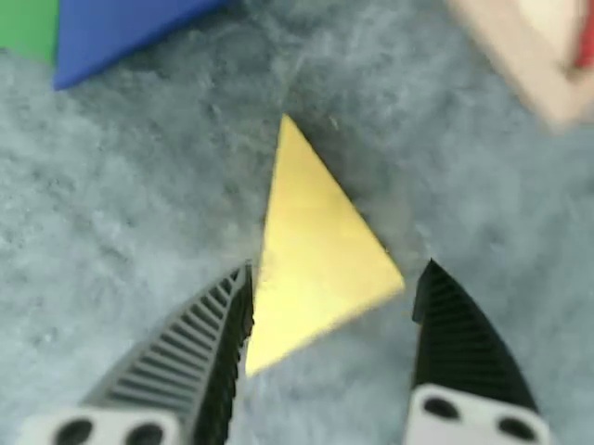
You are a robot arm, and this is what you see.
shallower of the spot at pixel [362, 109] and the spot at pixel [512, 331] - the spot at pixel [362, 109]
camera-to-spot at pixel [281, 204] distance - 14.1 centimetres
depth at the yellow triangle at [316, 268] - 14.9 centimetres
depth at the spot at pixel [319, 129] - 13.4 centimetres
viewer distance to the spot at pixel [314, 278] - 15.0 centimetres
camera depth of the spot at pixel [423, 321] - 9.8 centimetres
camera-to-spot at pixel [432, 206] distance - 14.2 centimetres
